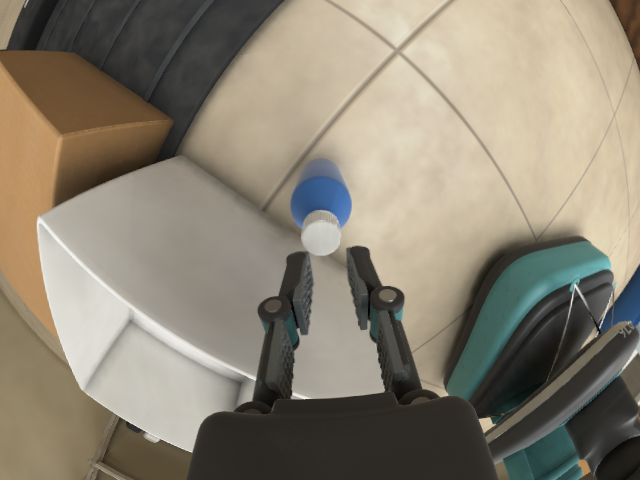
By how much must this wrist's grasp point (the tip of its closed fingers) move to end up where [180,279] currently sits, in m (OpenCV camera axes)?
(-0.119, 0.010, 0.039)

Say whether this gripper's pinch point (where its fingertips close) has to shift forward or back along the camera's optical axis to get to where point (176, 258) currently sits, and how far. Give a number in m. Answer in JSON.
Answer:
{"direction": "forward", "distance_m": 0.051}

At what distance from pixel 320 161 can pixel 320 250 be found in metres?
0.167

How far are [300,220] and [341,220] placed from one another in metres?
0.036

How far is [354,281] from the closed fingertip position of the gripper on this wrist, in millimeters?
21

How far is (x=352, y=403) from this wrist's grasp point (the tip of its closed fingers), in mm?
85

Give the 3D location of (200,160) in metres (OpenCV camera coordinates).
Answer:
(-0.185, -0.123, 0.333)

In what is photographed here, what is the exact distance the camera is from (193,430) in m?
0.399

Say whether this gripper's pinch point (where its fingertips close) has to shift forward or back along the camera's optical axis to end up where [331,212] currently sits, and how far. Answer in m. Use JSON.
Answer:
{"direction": "forward", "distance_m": 0.060}

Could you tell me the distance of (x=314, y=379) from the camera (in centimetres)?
18.7

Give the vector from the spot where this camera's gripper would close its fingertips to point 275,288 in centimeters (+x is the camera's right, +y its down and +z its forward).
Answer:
(-5.3, 2.9, 11.6)

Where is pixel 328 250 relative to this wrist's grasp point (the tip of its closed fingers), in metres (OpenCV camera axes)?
(0.000, -0.015, 0.039)

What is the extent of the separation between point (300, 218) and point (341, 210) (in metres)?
0.036

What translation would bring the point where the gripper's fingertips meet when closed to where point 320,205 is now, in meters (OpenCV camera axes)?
(-0.005, -0.050, 0.061)

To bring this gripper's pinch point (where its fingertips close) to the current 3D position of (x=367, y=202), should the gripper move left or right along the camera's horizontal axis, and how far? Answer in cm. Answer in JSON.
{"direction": "right", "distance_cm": 6.7}

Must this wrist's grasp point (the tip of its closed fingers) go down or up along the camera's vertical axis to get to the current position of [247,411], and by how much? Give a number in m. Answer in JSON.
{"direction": "down", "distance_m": 0.027}

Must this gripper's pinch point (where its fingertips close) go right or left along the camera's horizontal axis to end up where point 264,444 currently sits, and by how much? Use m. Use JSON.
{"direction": "left", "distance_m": 0.018}

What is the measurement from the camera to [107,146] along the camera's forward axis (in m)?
0.179

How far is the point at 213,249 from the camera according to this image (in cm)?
22.9

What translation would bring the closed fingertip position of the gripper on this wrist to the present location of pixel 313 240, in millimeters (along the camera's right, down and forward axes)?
(-10, -22, 35)
